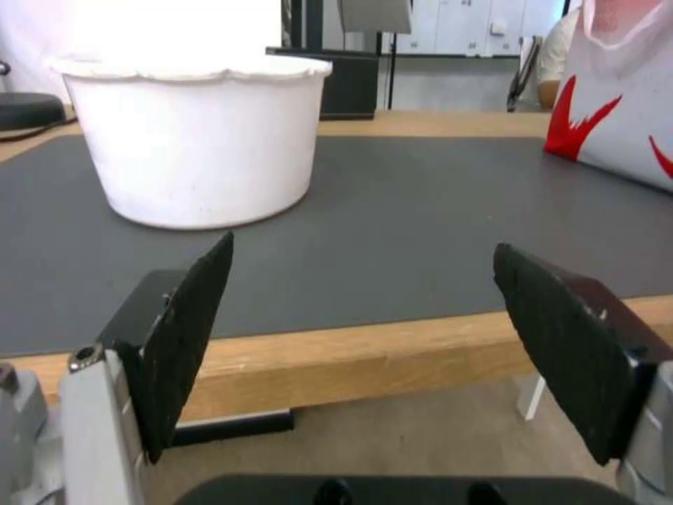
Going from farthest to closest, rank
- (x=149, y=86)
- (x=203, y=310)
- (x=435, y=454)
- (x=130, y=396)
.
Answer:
(x=435, y=454)
(x=149, y=86)
(x=203, y=310)
(x=130, y=396)

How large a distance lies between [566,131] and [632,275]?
12.04 inches

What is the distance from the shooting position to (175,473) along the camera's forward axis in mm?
995

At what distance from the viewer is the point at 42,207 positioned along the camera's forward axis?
293 mm

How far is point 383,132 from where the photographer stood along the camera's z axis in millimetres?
581

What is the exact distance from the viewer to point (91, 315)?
0.619 feet

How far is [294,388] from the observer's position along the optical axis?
17.7 cm

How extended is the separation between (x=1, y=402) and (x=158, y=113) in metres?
0.19

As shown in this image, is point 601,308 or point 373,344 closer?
point 601,308

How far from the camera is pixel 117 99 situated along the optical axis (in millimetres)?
222

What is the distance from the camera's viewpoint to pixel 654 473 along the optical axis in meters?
0.07

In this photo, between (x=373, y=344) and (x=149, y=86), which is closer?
(x=373, y=344)

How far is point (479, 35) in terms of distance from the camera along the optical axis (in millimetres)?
2865

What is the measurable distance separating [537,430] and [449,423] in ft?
1.01

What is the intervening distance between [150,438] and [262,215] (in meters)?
0.21

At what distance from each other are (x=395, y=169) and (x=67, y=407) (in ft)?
1.28

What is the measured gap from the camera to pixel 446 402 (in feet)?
4.04

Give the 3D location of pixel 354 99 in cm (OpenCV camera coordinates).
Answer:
(3.5, -22.6, 65.7)

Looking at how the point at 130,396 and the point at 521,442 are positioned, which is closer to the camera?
the point at 130,396

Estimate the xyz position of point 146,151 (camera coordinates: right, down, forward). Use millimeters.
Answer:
(-133, -54, 237)

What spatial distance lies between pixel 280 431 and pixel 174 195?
97.7 centimetres

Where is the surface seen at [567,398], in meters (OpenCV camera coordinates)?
(0.061, 0.028, 0.088)

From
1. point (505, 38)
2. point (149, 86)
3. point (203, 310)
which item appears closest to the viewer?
point (203, 310)
